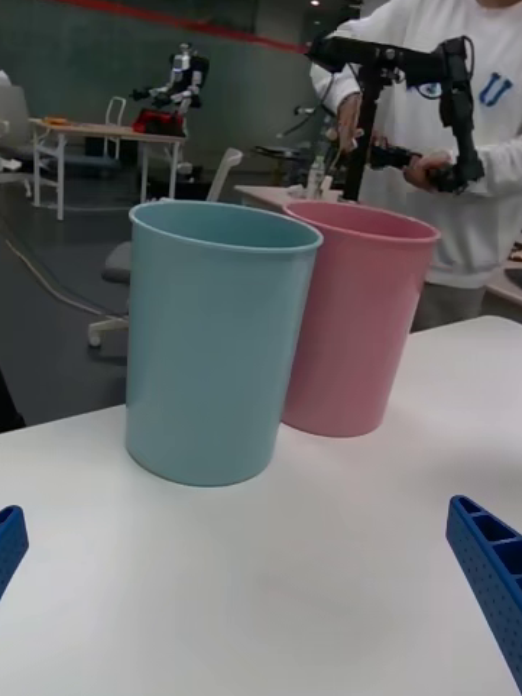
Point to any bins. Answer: (216, 342)
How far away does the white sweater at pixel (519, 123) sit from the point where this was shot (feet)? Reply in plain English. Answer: Around 3.4 feet.
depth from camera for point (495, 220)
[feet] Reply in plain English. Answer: Around 3.7 feet.
